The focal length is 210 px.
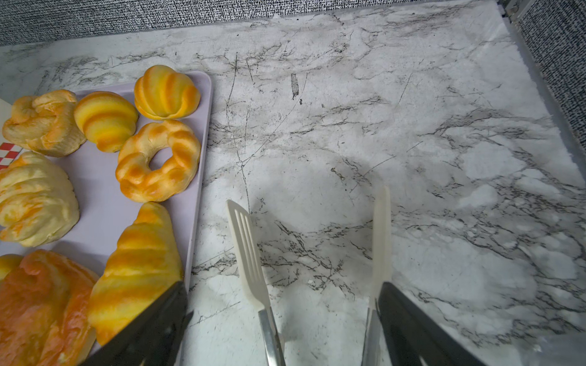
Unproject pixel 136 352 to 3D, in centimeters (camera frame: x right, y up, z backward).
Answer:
(-4.6, -4.6, -6.0)

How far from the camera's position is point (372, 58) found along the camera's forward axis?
300 mm

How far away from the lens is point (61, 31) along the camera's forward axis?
1.403 ft

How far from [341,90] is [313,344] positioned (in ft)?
0.891

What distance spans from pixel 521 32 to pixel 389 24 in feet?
0.559

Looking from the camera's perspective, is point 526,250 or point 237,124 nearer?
point 526,250

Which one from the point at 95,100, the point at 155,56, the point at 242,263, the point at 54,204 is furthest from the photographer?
the point at 155,56

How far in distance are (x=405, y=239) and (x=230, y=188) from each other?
194 mm

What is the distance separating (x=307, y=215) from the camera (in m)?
0.227

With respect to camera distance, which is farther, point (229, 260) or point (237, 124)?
point (237, 124)

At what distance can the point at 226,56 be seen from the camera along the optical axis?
1.097ft

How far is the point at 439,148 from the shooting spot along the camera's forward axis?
0.785 feet

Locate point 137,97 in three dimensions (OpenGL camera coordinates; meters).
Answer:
(-0.209, 0.108, -0.269)

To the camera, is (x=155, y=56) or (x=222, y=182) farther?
(x=155, y=56)

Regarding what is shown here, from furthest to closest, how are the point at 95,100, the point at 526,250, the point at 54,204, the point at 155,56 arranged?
the point at 155,56 > the point at 95,100 > the point at 54,204 > the point at 526,250

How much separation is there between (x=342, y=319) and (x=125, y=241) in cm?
21.3

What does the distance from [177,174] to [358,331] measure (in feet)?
0.760

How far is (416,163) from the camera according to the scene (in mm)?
236

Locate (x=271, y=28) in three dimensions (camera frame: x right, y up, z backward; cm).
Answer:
(-3.6, 24.7, -34.9)

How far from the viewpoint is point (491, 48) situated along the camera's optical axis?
0.284 m

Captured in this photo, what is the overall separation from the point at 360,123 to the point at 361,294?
0.588 ft

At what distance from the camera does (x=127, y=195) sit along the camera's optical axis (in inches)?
9.11

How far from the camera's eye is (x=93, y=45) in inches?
15.31
